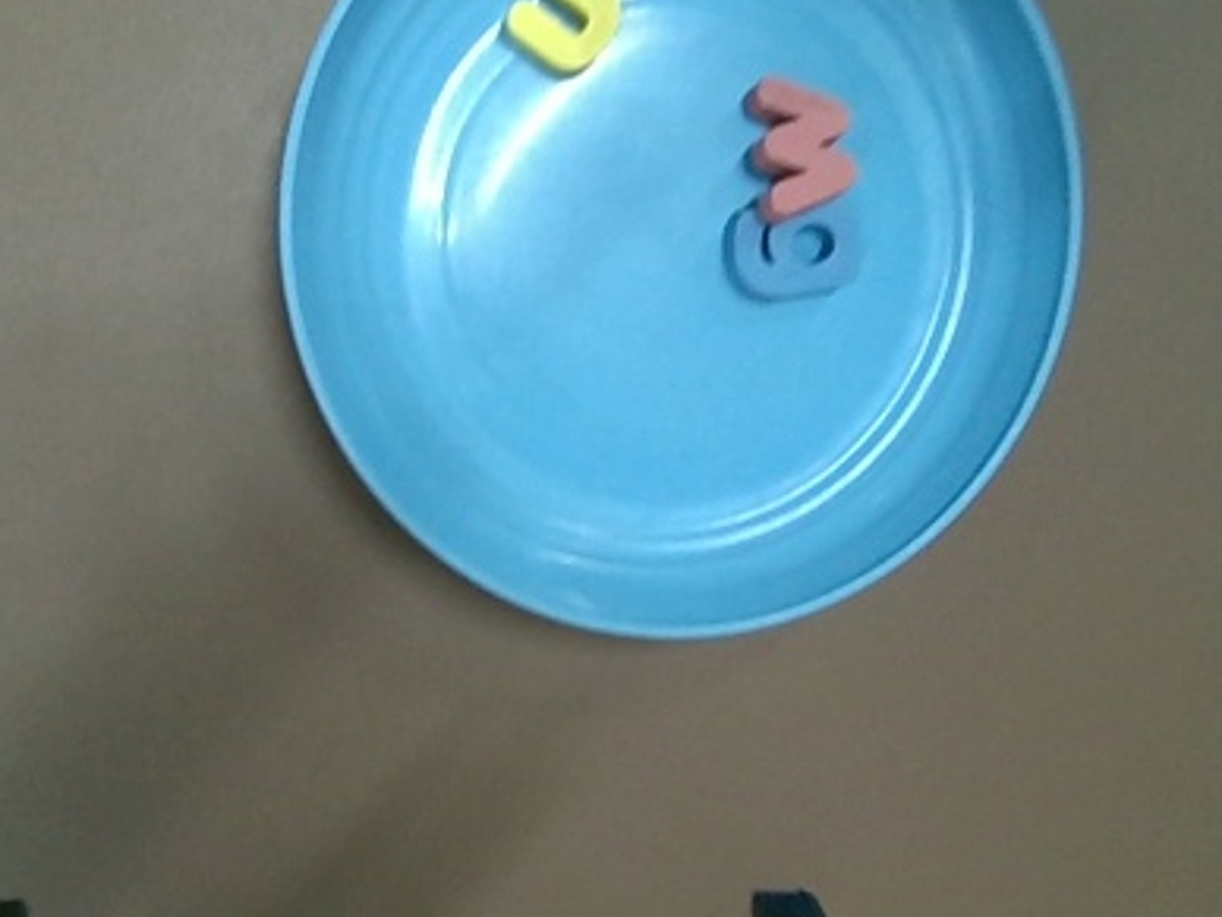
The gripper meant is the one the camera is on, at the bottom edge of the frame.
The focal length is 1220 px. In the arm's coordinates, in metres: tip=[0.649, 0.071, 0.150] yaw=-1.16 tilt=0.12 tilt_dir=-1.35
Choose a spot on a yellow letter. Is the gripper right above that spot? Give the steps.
Yellow letter: pixel (565, 14)
Spot straight below the gripper: (355, 617)
Gap right in the image ≈ 0.054 m
Gap up in the image ≈ 0.150 m
Image right, in the arm's axes = (cos(yaw), sin(yaw)) = (cos(-1.16), sin(-1.16)) = (0.399, -0.917)
Image up, in the arm's axes = (-sin(yaw), cos(yaw)) = (0.917, 0.399)
Move = gap right × image right + gap up × image up = 0.054 × (0.399, -0.917) + 0.150 × (0.917, 0.399) = (0.159, 0.010) m
Target = tip + move = (0.649, 0.071) + (0.159, 0.010) = (0.808, 0.081) m
Length of the move = √(0.159² + 0.010²) = 0.159 m
Lined up (within 0.02 m)? 0.159 ≥ 0.02, so no
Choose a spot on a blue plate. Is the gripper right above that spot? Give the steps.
Blue plate: pixel (659, 606)
Spot straight below the gripper: (355, 617)
Gap right in the image ≈ 0.076 m
Gap up in the image ≈ 0.004 m
Image right, in the arm's axes = (cos(yaw), sin(yaw)) = (cos(-1.16), sin(-1.16)) = (0.399, -0.917)
Image up, in the arm's axes = (-sin(yaw), cos(yaw)) = (0.917, 0.399)
Move = gap right × image right + gap up × image up = 0.076 × (0.399, -0.917) + 0.004 × (0.917, 0.399) = (0.034, -0.068) m
Target = tip + move = (0.649, 0.071) + (0.034, -0.068) = (0.683, 0.003) m
Length of the move = √(0.034² + (-0.068)²) = 0.076 m
Lined up (within 0.02 m)? 0.076 ≥ 0.02, so no
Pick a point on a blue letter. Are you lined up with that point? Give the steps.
Blue letter: pixel (792, 253)
Spot straight below the gripper: (355, 617)
Gap right in the image ≈ 0.114 m
Gap up in the image ≈ 0.092 m
Image right, in the arm's axes = (cos(yaw), sin(yaw)) = (cos(-1.16), sin(-1.16)) = (0.399, -0.917)
Image up, in the arm's axes = (-sin(yaw), cos(yaw)) = (0.917, 0.399)
Move = gap right × image right + gap up × image up = 0.114 × (0.399, -0.917) + 0.092 × (0.917, 0.399) = (0.130, -0.068) m
Target = tip + move = (0.649, 0.071) + (0.130, -0.068) = (0.779, 0.003) m
Length of the move = √(0.130² + (-0.068)²) = 0.147 m
Lined up (within 0.02 m)? 0.147 ≥ 0.02, so no
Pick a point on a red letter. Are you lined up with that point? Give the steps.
Red letter: pixel (807, 149)
Spot straight below the gripper: (355, 617)
Gap right in the image ≈ 0.113 m
Gap up in the image ≈ 0.117 m
Image right, in the arm's axes = (cos(yaw), sin(yaw)) = (cos(-1.16), sin(-1.16)) = (0.399, -0.917)
Image up, in the arm's axes = (-sin(yaw), cos(yaw)) = (0.917, 0.399)
Move = gap right × image right + gap up × image up = 0.113 × (0.399, -0.917) + 0.117 × (0.917, 0.399) = (0.152, -0.057) m
Target = tip + move = (0.649, 0.071) + (0.152, -0.057) = (0.801, 0.014) m
Length of the move = √(0.152² + (-0.057)²) = 0.162 m
Lined up (within 0.02 m)? 0.162 ≥ 0.02, so no
